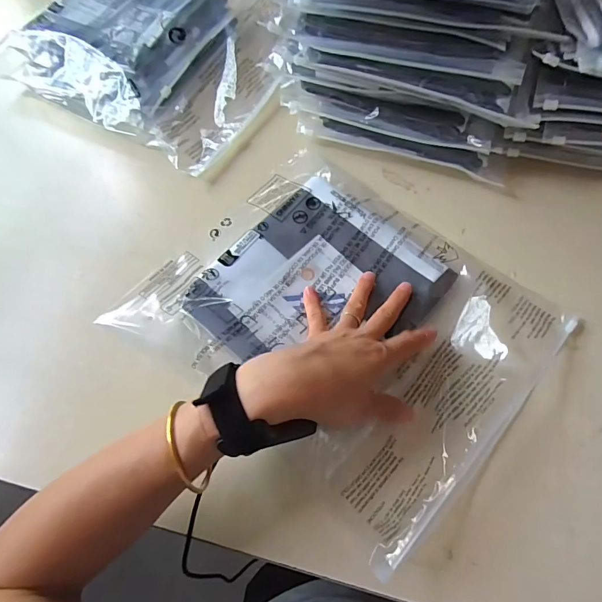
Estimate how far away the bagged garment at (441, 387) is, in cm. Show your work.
Edges: (221, 219), (488, 458)
True span ≈ 32.8 cm
Span in pixels = √((488 - 221)² + (458 - 219)²) = 358 px
Focal length ≈ 410 px
Depth = focal length × true span / span in pixels = 410 × 32.8 / 358 = 37.6 cm
